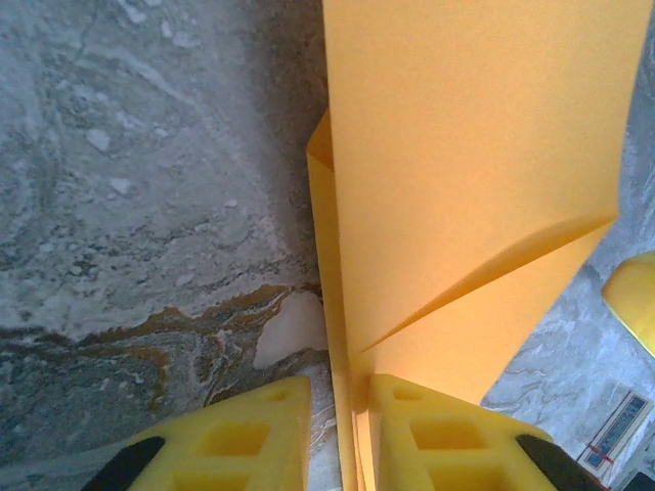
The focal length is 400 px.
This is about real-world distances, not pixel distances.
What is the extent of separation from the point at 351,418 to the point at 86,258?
7.6 cm

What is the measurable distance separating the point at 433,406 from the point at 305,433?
0.087 feet

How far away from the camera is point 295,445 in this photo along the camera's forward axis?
0.209 ft

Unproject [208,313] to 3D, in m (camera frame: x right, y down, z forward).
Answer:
(-0.023, 0.013, 0.075)

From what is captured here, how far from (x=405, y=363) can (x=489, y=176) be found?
0.05m

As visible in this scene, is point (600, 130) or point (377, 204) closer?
point (377, 204)

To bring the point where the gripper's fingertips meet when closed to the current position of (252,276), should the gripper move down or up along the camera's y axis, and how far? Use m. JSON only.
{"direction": "up", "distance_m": 0.029}

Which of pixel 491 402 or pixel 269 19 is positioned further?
pixel 491 402

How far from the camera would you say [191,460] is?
0.189 ft

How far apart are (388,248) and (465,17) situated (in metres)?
0.05

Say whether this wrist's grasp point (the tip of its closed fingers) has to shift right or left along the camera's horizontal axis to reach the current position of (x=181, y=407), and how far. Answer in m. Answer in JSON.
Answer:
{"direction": "left", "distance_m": 0.031}

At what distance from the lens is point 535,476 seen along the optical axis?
0.05m

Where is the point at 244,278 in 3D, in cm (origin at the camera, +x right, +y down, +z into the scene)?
(-1.7, 0.6, 7.7)

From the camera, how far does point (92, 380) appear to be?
66 mm

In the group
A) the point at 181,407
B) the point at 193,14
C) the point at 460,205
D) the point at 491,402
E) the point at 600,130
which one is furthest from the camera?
the point at 491,402

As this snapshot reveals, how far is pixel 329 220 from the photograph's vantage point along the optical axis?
80mm

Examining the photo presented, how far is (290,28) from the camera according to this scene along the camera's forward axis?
65 mm

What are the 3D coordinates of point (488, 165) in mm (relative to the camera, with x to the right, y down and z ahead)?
(40, -21, 102)

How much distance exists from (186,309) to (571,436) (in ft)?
1.03

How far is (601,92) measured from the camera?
0.419 ft

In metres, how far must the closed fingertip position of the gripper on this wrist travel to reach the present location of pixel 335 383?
0.007

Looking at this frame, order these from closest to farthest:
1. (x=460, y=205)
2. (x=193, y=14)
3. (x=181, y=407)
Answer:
1. (x=193, y=14)
2. (x=181, y=407)
3. (x=460, y=205)

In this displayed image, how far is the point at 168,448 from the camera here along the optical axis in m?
0.06

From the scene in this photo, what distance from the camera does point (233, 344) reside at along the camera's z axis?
8.1 centimetres

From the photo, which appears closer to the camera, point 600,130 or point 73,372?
point 73,372

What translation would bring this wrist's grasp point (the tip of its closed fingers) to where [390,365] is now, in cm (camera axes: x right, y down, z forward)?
(1.3, -0.4, 1.0)
